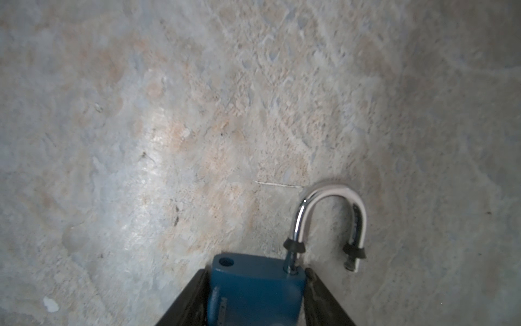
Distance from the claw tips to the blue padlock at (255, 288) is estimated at 1.3 cm.
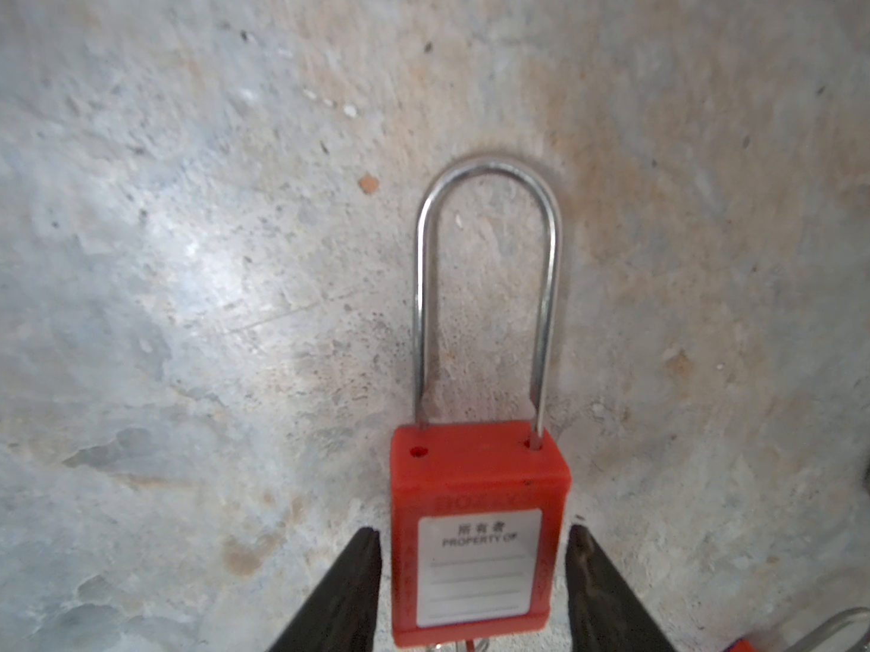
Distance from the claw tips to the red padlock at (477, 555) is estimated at 0.8 cm.
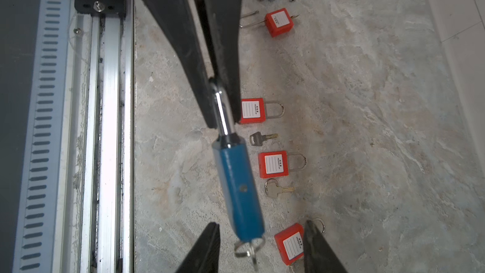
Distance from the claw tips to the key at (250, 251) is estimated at 20.6 cm.
